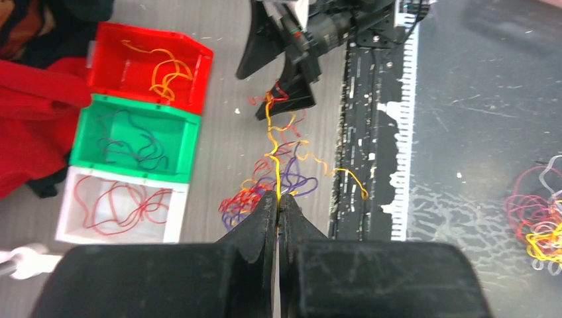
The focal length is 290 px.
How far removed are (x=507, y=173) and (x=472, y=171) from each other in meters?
0.07

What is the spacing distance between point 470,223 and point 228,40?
57.0 centimetres

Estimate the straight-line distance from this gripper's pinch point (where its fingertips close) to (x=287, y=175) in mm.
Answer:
386

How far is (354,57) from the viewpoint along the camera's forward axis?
54.3 cm

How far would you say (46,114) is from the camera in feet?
1.27

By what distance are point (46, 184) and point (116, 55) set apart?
26.3cm

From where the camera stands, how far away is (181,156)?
0.49m

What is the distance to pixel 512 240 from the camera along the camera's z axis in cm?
52.7

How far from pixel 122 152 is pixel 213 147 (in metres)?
0.17

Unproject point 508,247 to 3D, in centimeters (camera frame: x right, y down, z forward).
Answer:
(42.4, 16.1, 52.7)

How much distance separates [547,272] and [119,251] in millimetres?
737

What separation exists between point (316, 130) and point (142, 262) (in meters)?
0.52

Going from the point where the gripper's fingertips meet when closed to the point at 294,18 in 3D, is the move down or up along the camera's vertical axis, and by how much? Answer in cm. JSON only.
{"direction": "up", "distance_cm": 16.8}

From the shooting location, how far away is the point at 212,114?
1.766 ft

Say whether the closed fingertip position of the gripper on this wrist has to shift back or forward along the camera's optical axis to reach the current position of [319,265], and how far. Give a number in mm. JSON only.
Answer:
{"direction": "back", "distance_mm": 116}

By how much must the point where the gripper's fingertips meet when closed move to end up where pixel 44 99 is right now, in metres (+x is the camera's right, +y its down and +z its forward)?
(-0.295, -0.095, 0.207)

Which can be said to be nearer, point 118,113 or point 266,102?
point 266,102

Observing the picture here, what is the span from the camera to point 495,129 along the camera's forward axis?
535 mm

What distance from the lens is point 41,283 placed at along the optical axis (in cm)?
52.5

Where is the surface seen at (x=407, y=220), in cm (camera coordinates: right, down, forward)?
(23.5, 11.0, 53.0)

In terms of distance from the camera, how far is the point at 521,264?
1.726ft

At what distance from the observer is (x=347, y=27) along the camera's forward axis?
0.33m

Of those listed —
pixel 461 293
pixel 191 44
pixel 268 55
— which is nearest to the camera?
pixel 461 293

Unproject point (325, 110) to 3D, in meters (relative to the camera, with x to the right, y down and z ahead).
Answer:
(0.083, -0.094, 0.540)

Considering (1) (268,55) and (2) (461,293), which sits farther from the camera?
(1) (268,55)

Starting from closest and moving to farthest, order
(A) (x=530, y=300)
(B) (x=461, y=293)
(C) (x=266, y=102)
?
(B) (x=461, y=293)
(C) (x=266, y=102)
(A) (x=530, y=300)
